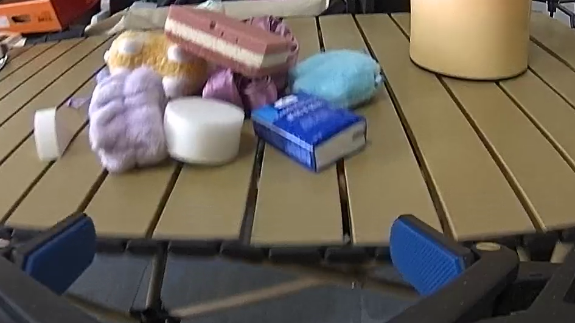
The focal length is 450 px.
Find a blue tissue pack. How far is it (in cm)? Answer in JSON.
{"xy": [312, 132], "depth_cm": 31.4}
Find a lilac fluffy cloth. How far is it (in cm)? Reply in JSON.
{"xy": [126, 132], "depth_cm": 32.5}
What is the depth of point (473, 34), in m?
0.407
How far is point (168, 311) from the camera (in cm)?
42.4
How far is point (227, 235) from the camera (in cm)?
25.7
